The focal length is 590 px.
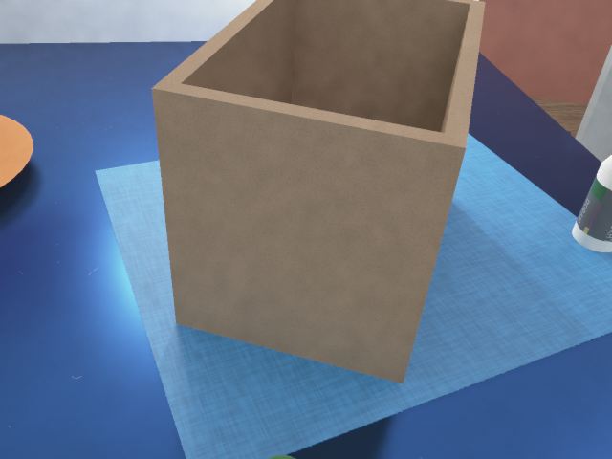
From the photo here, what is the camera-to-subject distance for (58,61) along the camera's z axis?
927mm

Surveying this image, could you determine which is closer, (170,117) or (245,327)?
(170,117)

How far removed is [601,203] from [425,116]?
20.3 cm

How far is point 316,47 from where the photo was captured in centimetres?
63.3

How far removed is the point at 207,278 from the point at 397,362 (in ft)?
0.541

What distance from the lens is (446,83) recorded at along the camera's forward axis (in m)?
0.617

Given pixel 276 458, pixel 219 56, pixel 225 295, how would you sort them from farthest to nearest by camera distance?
pixel 225 295
pixel 219 56
pixel 276 458

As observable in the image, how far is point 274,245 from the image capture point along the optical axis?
428mm

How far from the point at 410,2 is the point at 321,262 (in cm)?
30.5

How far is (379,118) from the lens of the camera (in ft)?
2.169

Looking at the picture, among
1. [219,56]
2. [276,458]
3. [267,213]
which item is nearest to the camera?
[276,458]

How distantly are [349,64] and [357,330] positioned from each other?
311 mm

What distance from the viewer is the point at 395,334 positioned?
0.448 meters

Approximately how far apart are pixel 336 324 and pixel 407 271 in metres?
0.083

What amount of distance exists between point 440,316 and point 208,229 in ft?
0.772

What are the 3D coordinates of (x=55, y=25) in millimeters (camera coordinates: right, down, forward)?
(-411, -335, 968)

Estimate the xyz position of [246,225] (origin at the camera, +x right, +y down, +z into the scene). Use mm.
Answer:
(-43, -3, 425)

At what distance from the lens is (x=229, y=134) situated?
38.3 centimetres

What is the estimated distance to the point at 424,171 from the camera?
0.360 metres

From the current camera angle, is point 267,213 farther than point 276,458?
Yes

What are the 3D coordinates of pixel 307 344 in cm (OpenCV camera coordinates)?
(0.1, 9.4, 48.3)

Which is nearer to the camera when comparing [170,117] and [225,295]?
[170,117]

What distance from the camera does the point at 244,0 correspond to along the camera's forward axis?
1.005m
